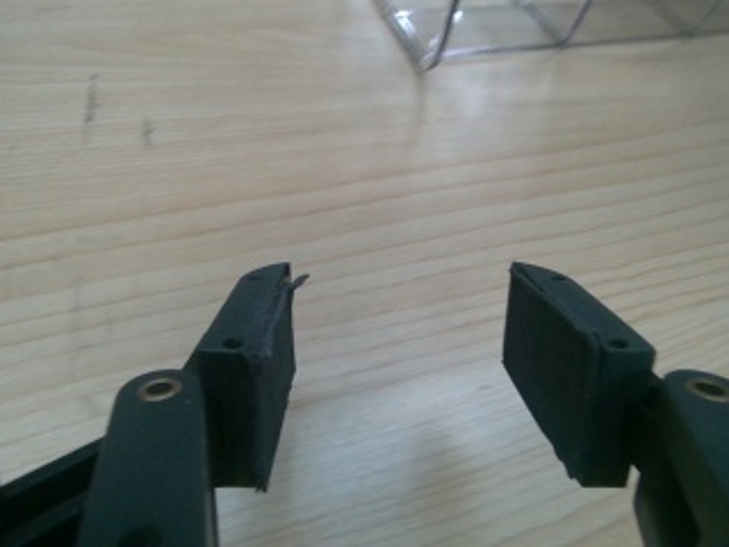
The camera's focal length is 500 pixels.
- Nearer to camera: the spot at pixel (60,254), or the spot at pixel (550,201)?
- the spot at pixel (60,254)
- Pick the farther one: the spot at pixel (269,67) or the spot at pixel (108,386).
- the spot at pixel (269,67)
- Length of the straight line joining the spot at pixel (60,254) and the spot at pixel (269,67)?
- about 11.8 cm
